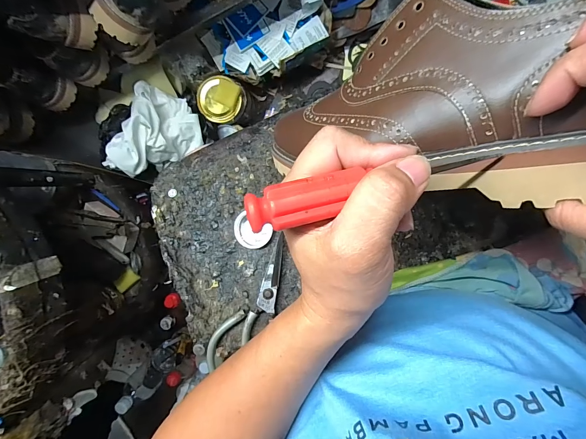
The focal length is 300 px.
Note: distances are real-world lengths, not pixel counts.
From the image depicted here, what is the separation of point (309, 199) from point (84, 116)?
750 mm

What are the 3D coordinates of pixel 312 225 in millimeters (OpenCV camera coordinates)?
(10, 3, 158)

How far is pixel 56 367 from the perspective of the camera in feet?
1.369

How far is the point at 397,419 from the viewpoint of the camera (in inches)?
7.65

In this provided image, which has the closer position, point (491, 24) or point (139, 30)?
point (491, 24)

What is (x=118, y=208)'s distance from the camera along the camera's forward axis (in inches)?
24.31

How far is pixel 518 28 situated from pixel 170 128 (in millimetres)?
662

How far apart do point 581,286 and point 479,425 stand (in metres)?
0.218

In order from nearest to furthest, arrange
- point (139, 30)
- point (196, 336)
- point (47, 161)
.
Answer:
point (196, 336) < point (139, 30) < point (47, 161)

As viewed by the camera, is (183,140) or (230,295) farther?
(183,140)

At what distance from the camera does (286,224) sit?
146mm

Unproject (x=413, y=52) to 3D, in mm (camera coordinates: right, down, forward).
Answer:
(79, -110, 200)

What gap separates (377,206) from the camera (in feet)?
0.431

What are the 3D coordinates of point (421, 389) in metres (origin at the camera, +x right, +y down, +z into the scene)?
(0.085, 0.113, 0.202)

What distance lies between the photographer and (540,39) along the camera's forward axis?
6.07 inches

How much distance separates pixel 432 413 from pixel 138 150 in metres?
0.668

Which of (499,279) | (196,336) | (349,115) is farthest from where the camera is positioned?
(196,336)

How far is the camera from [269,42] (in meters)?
0.667

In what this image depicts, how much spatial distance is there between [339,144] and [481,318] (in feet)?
0.623

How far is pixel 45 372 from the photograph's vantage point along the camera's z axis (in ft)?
1.307

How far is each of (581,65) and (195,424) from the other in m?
0.309

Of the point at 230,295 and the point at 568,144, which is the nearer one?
the point at 568,144

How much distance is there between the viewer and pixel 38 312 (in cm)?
37.8
